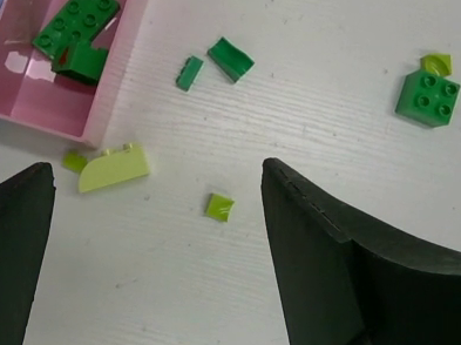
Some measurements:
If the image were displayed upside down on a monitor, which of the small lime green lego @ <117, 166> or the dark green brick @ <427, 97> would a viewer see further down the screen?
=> The dark green brick
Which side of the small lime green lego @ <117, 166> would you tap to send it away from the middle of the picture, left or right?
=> Right
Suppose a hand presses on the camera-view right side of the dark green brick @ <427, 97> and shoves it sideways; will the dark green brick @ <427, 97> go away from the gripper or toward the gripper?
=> Toward the gripper
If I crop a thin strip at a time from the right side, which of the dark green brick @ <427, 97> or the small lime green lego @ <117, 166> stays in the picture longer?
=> The small lime green lego
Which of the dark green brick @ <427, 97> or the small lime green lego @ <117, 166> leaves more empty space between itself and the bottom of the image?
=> The dark green brick
